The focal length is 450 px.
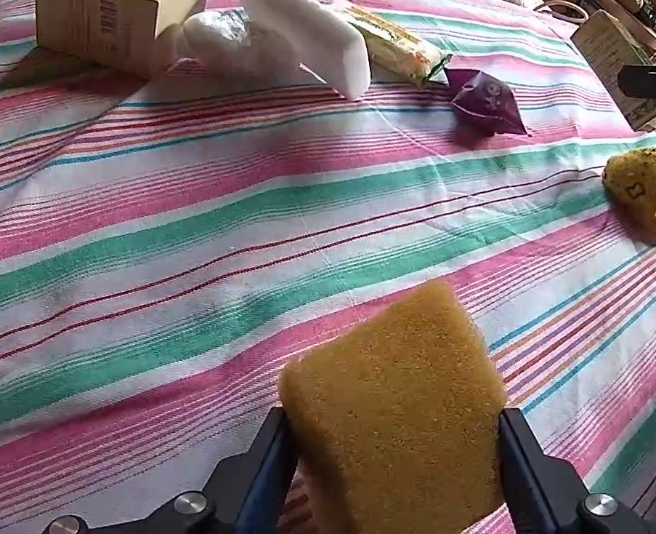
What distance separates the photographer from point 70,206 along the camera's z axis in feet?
0.54

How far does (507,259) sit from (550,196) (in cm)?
8.0

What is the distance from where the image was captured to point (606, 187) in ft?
0.95

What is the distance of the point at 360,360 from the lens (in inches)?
4.36

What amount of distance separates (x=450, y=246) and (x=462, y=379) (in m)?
0.11

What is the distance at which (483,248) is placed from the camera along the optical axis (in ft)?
0.70

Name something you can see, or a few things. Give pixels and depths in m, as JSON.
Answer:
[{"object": "beige box", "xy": [120, 9], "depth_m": 0.187}, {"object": "yellow sponge", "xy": [396, 430], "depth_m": 0.102}, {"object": "striped table", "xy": [76, 241], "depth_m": 0.156}, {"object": "yellow knitted toy", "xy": [648, 190], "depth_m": 0.253}]

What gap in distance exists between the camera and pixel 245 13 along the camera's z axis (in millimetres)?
218

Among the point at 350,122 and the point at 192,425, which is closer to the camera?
the point at 192,425

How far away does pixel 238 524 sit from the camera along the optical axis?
0.232ft

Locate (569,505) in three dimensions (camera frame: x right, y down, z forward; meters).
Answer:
(0.045, 0.045, 0.067)

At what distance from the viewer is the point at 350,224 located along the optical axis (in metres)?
0.20

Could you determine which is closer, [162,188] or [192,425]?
[192,425]

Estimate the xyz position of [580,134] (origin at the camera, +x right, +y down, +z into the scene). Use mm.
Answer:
(211, -118, 327)

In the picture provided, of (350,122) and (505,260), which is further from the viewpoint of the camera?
(350,122)

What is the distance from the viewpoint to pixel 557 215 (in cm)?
24.9

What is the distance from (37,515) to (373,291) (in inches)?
5.94

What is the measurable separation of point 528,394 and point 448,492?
9.2 centimetres
